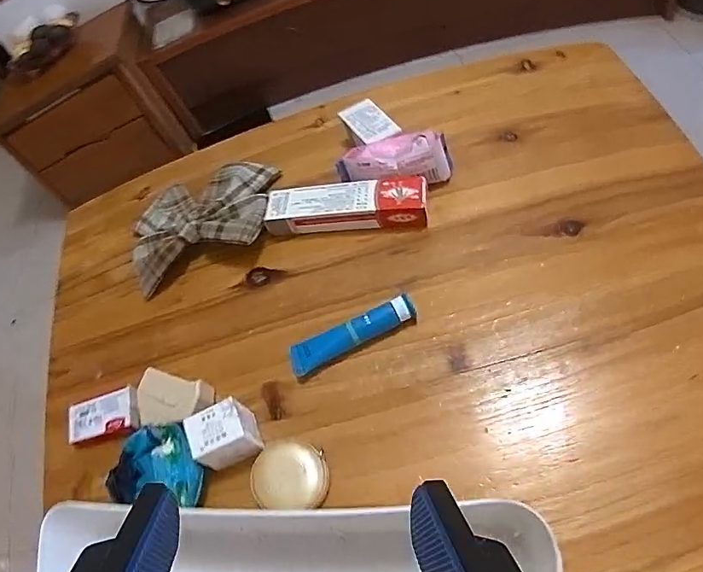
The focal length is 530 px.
**If I drew a straight line from the beige box located at (x=175, y=396) to the plaid bow located at (x=205, y=225), how long would it be?**
15.8 centimetres

**Which of the two, the round gold tin located at (x=290, y=473) or the red-and-white pack located at (x=102, y=417), is further from the camera?**
The red-and-white pack

**how far the red-and-white pack located at (x=102, y=417) from the blue tube located at (x=350, y=336)**
22.4 centimetres

**I need to know which is nearer the camera, the small white carton located at (x=222, y=434) or the plaid bow located at (x=205, y=225).**
The small white carton

**depth of the spot at pixel (x=460, y=487)**
32.1 centimetres

**How far from the spot at pixel (x=109, y=227) is the long red-and-white box located at (x=345, y=207)?**
28.9 centimetres

